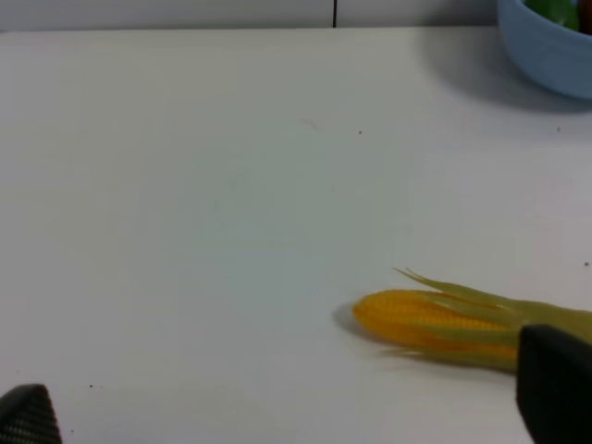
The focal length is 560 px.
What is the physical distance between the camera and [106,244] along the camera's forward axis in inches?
18.78

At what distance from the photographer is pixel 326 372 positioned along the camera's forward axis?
1.338 feet

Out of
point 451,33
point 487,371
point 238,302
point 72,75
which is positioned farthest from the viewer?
point 451,33

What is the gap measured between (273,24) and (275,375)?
45.0 cm

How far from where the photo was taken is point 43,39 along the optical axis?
66.6cm

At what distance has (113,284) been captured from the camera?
0.451 metres

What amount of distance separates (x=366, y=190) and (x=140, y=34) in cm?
35.5

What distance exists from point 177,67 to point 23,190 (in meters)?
0.221

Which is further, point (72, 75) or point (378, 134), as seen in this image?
point (72, 75)

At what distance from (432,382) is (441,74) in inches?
14.72

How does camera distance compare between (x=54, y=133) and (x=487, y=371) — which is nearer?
(x=487, y=371)

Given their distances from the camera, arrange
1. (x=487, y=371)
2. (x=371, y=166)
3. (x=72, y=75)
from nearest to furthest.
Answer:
(x=487, y=371) → (x=371, y=166) → (x=72, y=75)

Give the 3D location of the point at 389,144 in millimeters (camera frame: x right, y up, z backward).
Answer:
(89, 81, -563)

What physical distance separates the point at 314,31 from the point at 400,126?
0.193 m

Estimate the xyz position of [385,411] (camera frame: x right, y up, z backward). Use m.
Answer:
(0.058, -0.129, -0.391)

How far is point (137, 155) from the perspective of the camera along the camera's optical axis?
54.6cm

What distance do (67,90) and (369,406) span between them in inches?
17.99

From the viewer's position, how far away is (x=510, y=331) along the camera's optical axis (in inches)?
15.33

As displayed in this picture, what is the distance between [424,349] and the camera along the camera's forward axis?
413 mm

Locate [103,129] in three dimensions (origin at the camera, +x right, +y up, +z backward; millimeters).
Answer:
(-200, 97, -569)

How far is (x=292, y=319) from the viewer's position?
0.435m

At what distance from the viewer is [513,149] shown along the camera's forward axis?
0.562 metres

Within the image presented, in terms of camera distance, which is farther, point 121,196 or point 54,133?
point 54,133
